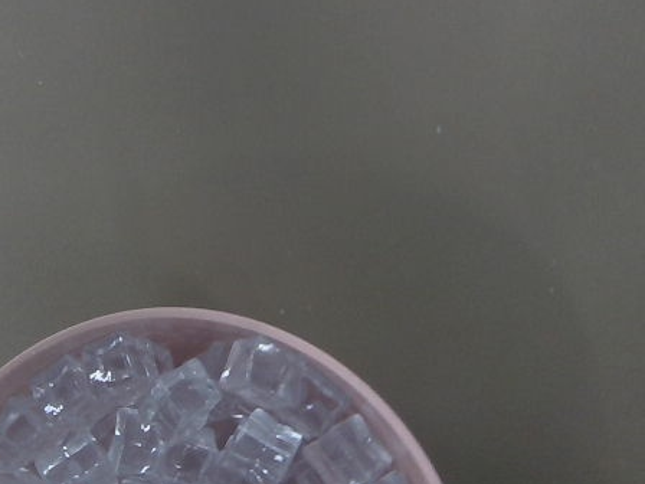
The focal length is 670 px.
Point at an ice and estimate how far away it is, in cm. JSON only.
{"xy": [347, 457], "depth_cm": 26.3}
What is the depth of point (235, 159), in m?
0.34
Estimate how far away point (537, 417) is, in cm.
30.9
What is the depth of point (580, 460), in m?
0.30
